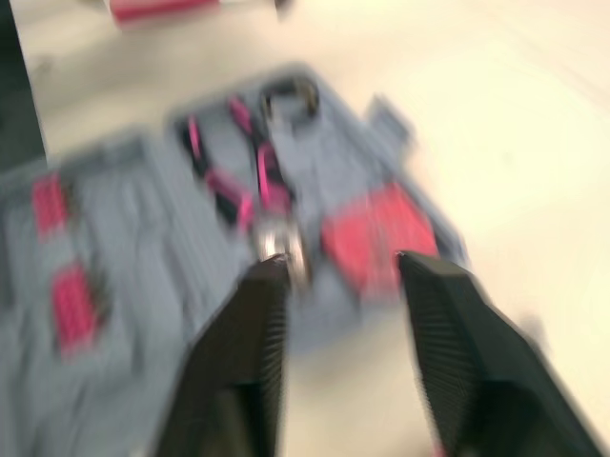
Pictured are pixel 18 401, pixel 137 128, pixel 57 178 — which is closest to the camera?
pixel 18 401

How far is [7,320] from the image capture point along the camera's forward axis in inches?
8.03

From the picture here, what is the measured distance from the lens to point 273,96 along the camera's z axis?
28.8 cm

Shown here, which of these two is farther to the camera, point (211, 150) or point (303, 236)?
point (211, 150)

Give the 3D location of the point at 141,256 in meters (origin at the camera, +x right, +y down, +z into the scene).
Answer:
(-0.099, 0.017, 0.221)

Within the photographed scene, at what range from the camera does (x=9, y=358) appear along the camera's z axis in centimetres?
19.3

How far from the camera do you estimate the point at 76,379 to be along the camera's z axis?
0.189m

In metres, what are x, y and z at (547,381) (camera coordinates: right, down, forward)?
(0.037, 0.024, 0.058)

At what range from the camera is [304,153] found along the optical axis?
0.258m

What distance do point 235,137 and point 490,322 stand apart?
0.786ft

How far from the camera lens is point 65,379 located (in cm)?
19.0

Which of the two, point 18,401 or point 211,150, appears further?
point 211,150

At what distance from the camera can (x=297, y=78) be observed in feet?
0.953

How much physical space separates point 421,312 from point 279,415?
0.036 metres

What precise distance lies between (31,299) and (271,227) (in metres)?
0.142

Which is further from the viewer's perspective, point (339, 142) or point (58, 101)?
point (58, 101)

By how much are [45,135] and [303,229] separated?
0.227 m

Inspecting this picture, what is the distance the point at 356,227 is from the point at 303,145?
78 millimetres

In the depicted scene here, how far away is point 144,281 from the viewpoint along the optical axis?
0.213m

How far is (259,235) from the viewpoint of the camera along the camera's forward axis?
0.227 metres

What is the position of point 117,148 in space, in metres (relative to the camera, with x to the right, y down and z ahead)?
(-0.134, -0.056, 0.261)

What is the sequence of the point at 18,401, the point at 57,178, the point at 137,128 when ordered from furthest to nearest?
the point at 137,128, the point at 57,178, the point at 18,401

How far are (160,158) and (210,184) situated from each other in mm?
44
